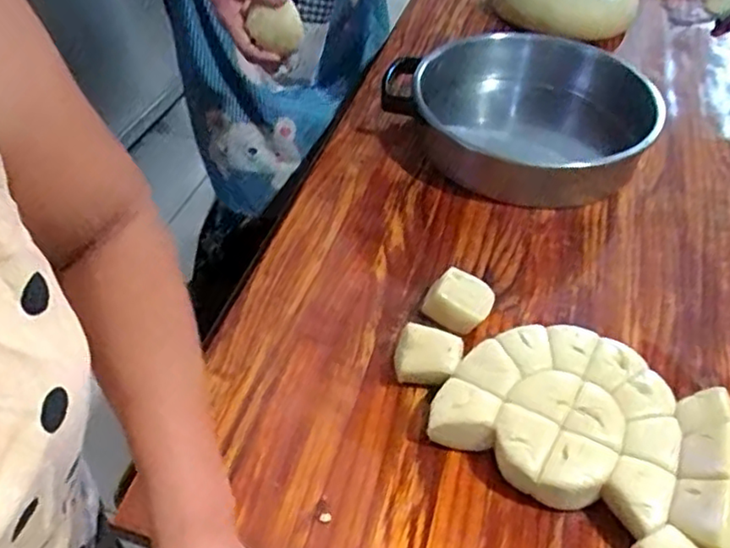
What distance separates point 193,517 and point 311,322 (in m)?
0.329

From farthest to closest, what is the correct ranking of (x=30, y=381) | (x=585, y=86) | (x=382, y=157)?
1. (x=585, y=86)
2. (x=382, y=157)
3. (x=30, y=381)

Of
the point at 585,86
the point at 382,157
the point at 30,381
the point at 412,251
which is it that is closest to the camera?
the point at 30,381

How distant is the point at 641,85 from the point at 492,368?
1.781 ft

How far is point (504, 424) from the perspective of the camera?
56.3 centimetres

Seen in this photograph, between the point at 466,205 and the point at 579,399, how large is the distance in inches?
12.37

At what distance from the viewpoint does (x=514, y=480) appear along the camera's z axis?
1.824 ft

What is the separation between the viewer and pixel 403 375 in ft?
2.061

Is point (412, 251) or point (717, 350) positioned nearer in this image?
point (717, 350)

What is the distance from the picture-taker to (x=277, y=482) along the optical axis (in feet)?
1.868

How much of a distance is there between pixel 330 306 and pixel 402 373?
0.121m

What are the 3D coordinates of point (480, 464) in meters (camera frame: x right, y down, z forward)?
(0.102, 0.167, 0.579)

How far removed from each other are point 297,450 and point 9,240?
37.9 cm

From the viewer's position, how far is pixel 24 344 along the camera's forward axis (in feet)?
0.902

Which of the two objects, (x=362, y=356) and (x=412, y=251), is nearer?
(x=362, y=356)

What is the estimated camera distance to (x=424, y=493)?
567mm

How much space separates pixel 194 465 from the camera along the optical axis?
0.382 meters

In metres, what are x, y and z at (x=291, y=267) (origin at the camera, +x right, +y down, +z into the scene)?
(-0.084, -0.008, 0.756)

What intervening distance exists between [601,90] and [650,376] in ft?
1.814

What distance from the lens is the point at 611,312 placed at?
0.728 m

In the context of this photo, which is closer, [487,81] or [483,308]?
[483,308]

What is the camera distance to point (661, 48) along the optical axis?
113.9 cm

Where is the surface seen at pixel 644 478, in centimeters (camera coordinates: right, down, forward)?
(22.6, 16.6, 53.3)
